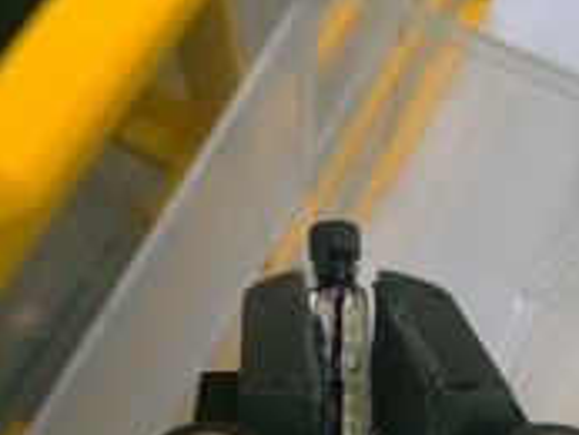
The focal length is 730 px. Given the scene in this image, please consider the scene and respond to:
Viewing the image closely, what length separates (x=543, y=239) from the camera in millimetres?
419

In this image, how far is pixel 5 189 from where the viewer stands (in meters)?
0.092

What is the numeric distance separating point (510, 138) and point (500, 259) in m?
0.078

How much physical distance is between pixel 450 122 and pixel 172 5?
364 millimetres

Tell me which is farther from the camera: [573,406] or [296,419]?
[573,406]

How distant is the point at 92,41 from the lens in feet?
0.337

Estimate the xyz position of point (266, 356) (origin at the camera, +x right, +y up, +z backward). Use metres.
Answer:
(-0.003, -0.016, -0.084)

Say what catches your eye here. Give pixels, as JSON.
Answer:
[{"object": "clear plastic drawer", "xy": [577, 222]}]

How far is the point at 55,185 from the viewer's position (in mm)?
98

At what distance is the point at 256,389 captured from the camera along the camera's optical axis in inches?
3.05

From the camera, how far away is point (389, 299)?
0.309 ft

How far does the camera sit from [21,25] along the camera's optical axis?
0.104 m

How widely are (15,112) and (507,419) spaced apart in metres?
0.073

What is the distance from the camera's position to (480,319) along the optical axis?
15.77 inches

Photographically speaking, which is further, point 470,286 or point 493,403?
point 470,286

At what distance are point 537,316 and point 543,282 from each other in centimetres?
2.0

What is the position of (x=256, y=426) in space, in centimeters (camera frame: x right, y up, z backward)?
(-0.4, -2.3, -7.7)
